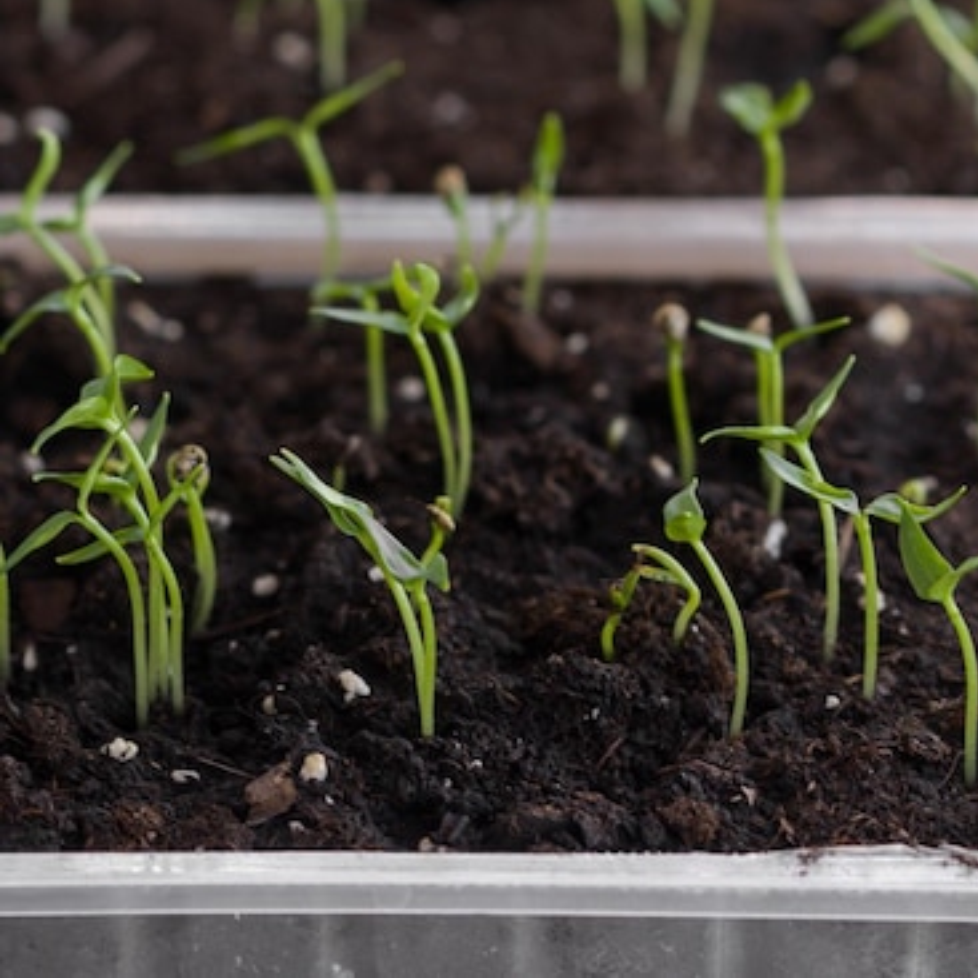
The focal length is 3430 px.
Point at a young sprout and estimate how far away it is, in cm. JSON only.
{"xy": [137, 528], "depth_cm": 45.4}
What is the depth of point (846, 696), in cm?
46.9
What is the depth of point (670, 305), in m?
0.545
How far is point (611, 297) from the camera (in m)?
0.554
